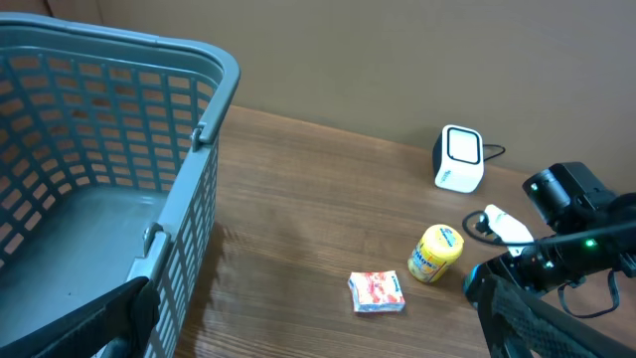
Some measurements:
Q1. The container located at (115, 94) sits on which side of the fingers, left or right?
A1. Left.

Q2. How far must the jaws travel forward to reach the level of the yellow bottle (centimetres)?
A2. Approx. 30.6 cm.

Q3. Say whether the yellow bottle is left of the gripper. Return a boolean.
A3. False

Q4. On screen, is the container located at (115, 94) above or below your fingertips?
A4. Above.

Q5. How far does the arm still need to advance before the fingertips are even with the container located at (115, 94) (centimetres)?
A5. Approx. 33.7 cm.

